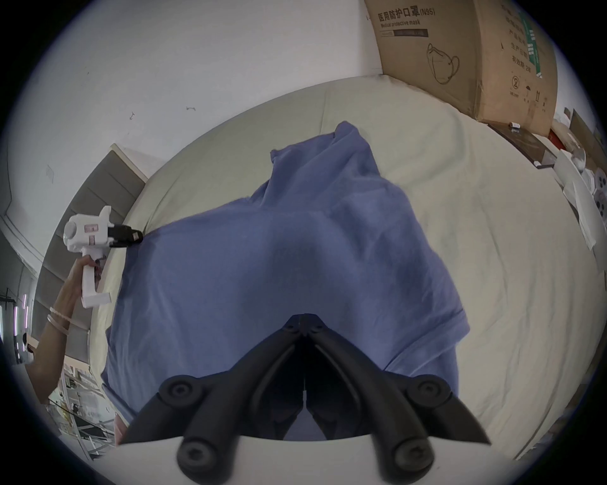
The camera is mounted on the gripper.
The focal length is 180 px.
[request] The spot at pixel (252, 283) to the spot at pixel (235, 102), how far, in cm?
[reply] Around 87.7 cm.
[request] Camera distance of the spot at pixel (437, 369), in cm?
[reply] Around 9.2 cm.
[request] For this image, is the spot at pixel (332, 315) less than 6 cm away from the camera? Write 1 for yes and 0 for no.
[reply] 0
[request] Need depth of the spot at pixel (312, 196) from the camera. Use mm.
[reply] Around 213 mm.
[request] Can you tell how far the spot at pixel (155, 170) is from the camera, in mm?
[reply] Around 839 mm.
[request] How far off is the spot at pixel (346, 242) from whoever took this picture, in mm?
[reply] Around 171 mm.
